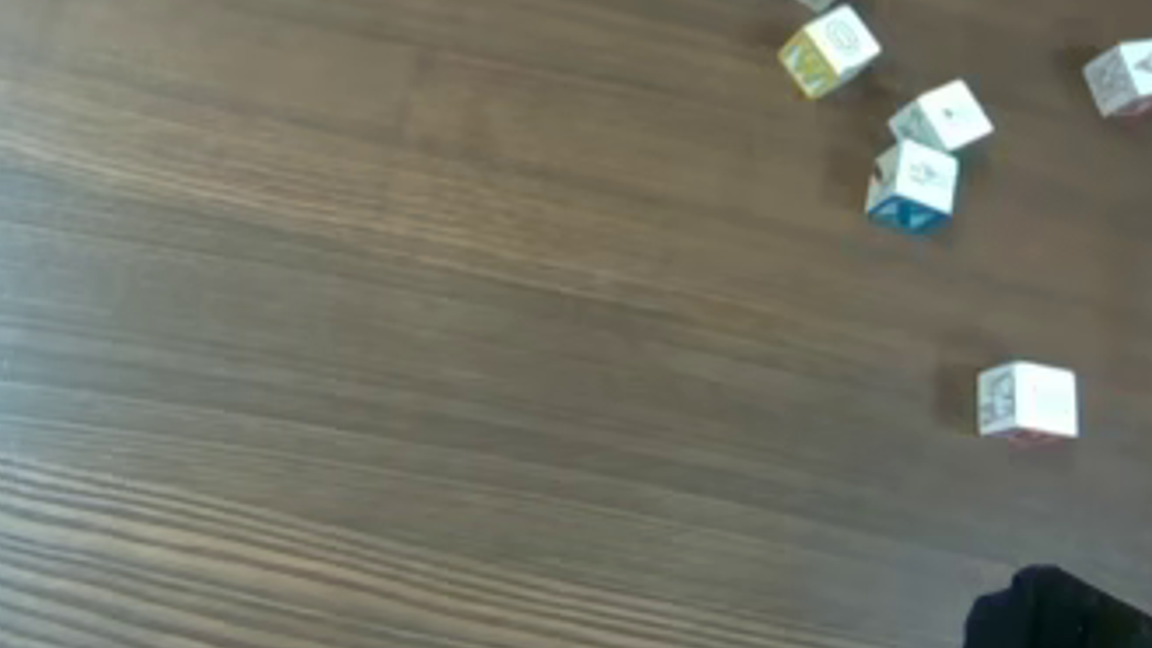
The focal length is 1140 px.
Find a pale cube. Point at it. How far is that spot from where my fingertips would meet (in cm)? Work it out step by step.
Where the fingertips would meet: at (438, 632), depth ≈ 9.5 cm
Pale cube: at (835, 47), depth ≈ 55.1 cm
Forward = object depth − fingertip depth = 55.1 − 9.5 = 45.6 cm
Right of the fingertips ≈ 18.8 cm
Down from the fingertips ≈ -12.3 cm
Total distance = √(forward² + right² + down²) = √(45.6² + 18.8² + (-12.3)²) = 50.8 cm
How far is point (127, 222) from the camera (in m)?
0.489
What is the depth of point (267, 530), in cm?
45.6
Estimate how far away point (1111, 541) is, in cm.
52.0
